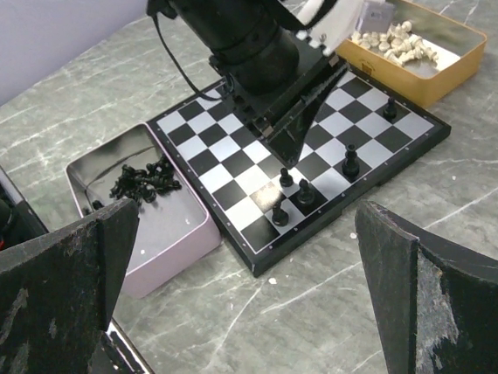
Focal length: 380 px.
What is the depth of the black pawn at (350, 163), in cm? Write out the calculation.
Physical span ≈ 3.7 cm
Endpoints: (350, 144), (350, 177)
Span in pixels = 177 - 144 = 33 px
Depth = focal length · physical span / span in pixels = 380 · 3.7 / 33 = 42.6 cm
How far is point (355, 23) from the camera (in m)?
0.308
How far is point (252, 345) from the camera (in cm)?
34.2
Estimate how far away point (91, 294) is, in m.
0.109
